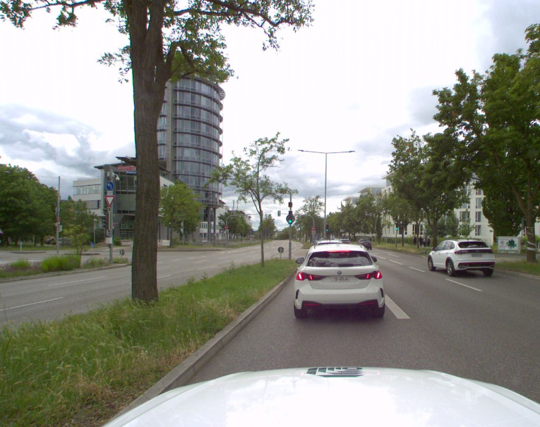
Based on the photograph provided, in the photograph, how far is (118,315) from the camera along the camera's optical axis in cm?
525

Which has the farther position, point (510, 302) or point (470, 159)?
point (470, 159)

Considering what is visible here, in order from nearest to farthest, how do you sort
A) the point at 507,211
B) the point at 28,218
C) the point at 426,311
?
the point at 426,311 < the point at 507,211 < the point at 28,218

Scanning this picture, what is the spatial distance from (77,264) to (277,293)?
15669 mm

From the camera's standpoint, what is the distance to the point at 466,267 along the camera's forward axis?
11.4 meters

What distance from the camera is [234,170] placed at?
16568 millimetres

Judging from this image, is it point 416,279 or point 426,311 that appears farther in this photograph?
point 416,279

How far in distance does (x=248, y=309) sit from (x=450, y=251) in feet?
32.3

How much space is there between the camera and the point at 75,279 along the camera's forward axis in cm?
1634

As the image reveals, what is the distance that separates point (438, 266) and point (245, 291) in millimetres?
9618

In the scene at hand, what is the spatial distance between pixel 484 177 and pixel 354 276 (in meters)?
13.9

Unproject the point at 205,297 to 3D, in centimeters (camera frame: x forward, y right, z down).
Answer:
(755, -131, 180)

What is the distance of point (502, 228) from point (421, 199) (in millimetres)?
7950

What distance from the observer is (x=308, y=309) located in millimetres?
6069

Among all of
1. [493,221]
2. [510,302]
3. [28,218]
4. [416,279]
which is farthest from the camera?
[28,218]

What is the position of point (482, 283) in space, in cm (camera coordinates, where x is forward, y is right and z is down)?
(1035, 722, 232)

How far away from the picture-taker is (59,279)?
16758 mm

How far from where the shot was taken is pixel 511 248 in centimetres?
2570

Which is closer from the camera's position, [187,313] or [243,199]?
[187,313]

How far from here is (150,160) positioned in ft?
22.0

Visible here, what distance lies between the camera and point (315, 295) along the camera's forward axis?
607 cm

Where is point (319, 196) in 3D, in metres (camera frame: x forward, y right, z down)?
(79.23, 12.09, -3.85)

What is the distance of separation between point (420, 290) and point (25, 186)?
6171cm
